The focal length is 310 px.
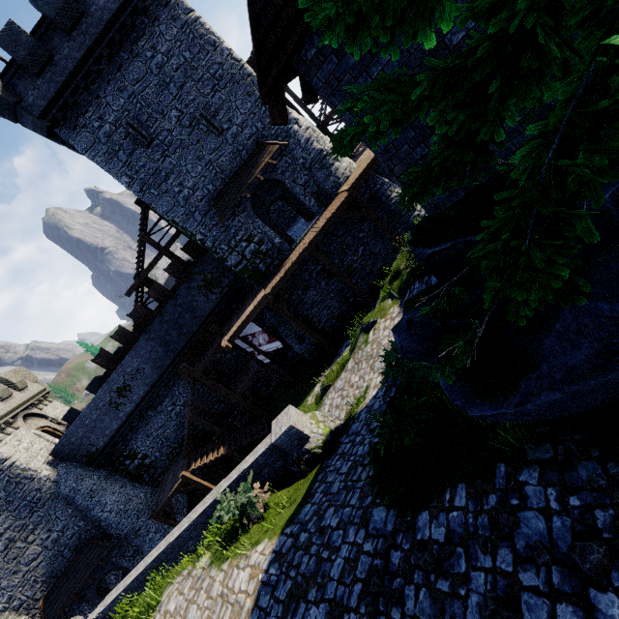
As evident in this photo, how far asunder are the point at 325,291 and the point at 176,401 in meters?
13.9

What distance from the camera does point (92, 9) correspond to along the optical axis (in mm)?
15281

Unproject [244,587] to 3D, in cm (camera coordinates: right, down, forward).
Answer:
(-150, 639, 711)

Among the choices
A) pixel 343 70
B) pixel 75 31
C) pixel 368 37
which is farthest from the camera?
pixel 75 31

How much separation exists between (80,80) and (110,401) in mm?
19162

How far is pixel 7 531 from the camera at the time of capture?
62.7ft

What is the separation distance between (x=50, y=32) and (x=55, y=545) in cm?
2956

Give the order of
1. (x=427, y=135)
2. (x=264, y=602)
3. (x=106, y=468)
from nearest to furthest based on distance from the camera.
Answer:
(x=427, y=135), (x=264, y=602), (x=106, y=468)

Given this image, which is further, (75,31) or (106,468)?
(106,468)

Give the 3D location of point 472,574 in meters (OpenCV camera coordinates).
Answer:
(2.15, 3.50, 4.09)

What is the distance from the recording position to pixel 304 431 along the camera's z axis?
10.1m

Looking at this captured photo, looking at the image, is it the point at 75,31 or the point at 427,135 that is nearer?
the point at 427,135

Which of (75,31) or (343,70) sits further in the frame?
(75,31)

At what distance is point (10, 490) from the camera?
62.6ft

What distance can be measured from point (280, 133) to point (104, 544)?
28.6 m

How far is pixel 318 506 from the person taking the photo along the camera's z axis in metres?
7.72

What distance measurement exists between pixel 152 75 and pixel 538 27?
20804 mm

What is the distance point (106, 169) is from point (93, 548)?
23981 millimetres

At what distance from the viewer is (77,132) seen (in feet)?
54.9

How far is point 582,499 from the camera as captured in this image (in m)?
3.68

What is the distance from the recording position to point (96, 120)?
16.8 m

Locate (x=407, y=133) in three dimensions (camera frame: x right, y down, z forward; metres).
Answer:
(1.71, -3.06, 5.39)

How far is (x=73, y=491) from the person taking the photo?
20.1 meters
